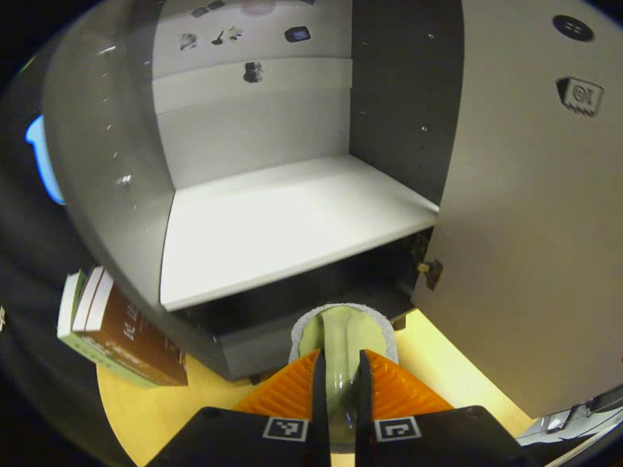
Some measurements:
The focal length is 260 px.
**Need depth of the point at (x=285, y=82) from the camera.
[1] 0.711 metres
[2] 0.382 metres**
[2]

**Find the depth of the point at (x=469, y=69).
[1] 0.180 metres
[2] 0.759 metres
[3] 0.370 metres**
[1]

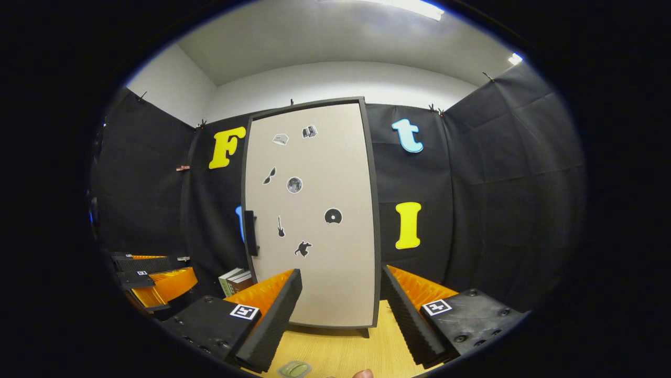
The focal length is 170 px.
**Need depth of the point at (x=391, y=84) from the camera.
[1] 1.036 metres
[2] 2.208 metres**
[1]

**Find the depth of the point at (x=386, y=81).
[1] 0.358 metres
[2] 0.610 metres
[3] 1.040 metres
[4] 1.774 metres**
[3]

